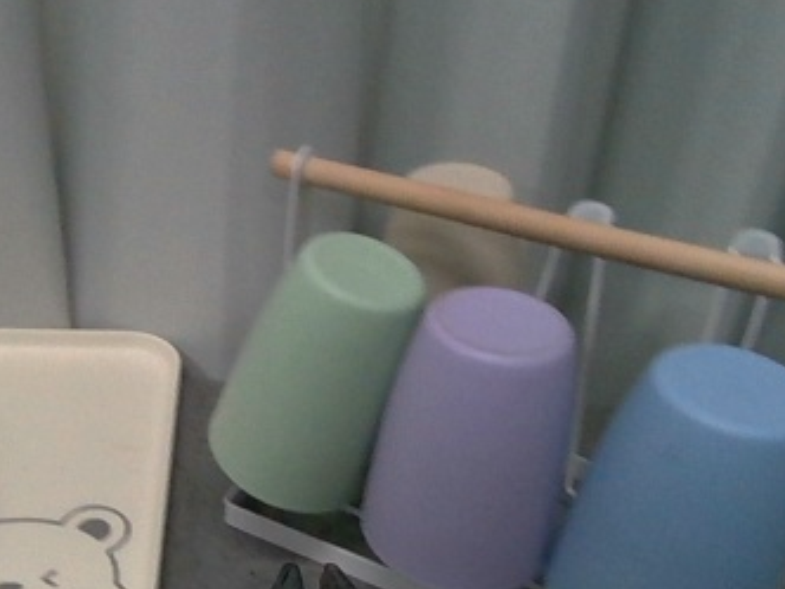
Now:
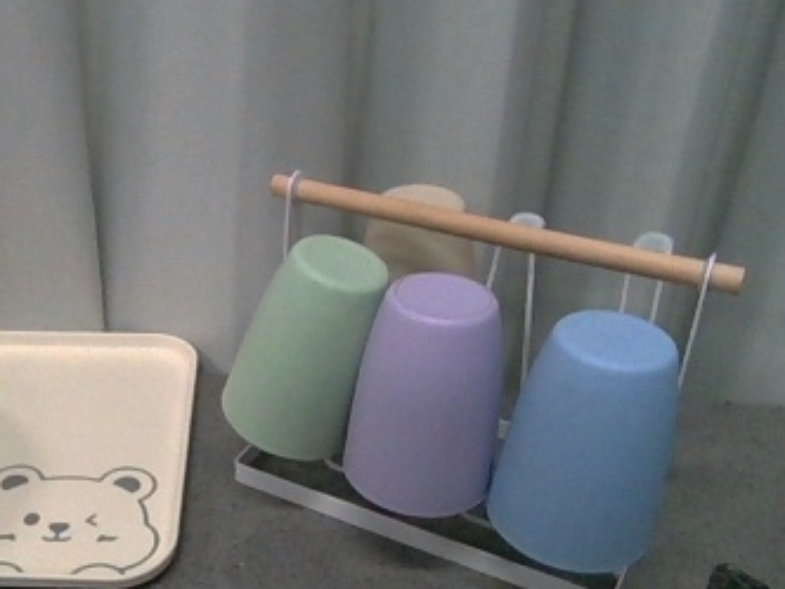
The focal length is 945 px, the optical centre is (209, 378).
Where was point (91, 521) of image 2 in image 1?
[48, 580]
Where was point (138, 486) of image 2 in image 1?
[107, 531]
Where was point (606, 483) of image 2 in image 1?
[717, 575]
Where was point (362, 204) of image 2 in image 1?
[387, 191]
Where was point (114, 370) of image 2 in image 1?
[82, 377]
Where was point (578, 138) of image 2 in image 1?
[638, 104]
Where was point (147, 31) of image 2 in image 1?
out of view
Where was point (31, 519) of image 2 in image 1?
out of view
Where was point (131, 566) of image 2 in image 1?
out of view
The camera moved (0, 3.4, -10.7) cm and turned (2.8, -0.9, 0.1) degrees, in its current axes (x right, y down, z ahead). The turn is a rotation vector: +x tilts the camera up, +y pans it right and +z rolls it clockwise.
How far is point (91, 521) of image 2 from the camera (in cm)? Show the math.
Match in image 1: (48, 580)
Lens distortion: small
Corrected for the turn = (48, 580) rotated by (-2.8, 0.9, -0.1) degrees = (62, 629)
Disparity in y = 629 − 521 = 108 px
Pixels from centre = 629 − 378 = 251 px
Depth = (focal length × move down − pixels from centre × move ahead) / disparity = (945 × 3.4 − 251 × (-10.7)) / 108 = (3213 − (-2685.7)) / 108 = 5898.7 / 108 = 54.6 cm
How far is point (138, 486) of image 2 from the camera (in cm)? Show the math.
Match in image 1: (107, 531)
Lens distortion: small
Corrected for the turn = (107, 531) rotated by (-2.8, 0.9, -0.1) degrees = (121, 579)
Disparity in y = 579 − 486 = 93 px
Pixels from centre = 579 − 378 = 201 px
Depth = (focal length × move down − pixels from centre × move ahead) / disparity = (945 × 3.4 − 201 × (-10.7)) / 93 = (3213 − (-2150.7)) / 93 = 5363.7 / 93 = 57.7 cm
